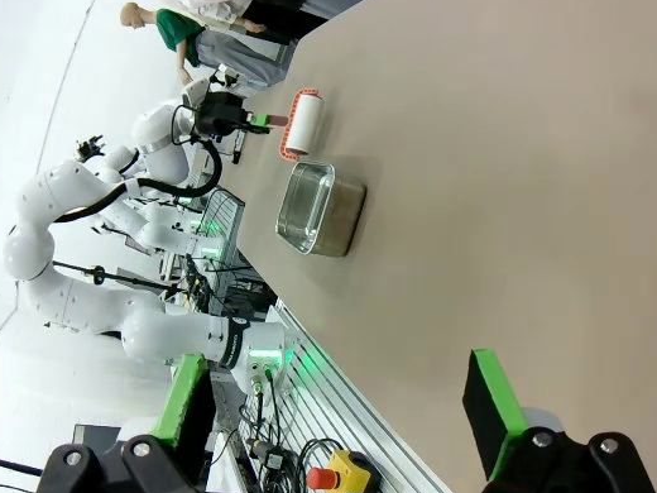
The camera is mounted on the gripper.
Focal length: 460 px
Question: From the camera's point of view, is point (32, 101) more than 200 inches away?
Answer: No

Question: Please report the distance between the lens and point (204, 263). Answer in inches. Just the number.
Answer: 86

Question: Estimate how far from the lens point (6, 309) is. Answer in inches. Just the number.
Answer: 164

